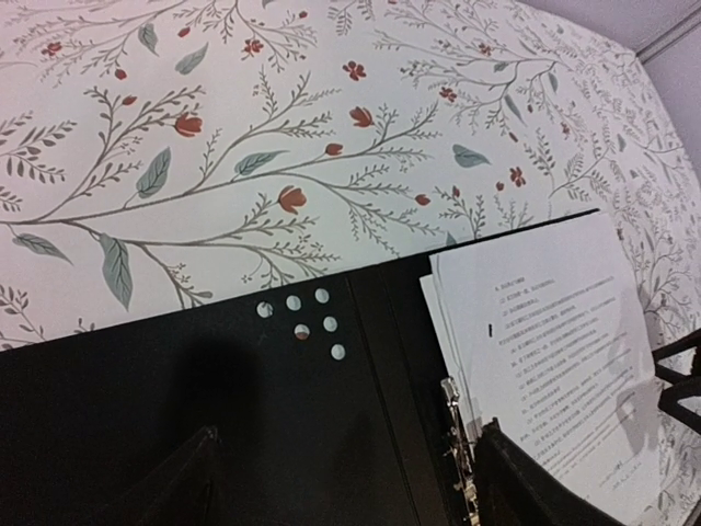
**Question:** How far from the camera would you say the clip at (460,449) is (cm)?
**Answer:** 19.0

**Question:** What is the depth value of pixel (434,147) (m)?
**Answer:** 0.238

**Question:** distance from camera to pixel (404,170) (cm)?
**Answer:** 22.5

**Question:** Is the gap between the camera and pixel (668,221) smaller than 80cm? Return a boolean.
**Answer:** True

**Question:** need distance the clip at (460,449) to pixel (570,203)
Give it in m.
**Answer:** 0.215

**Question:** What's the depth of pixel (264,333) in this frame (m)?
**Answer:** 0.175

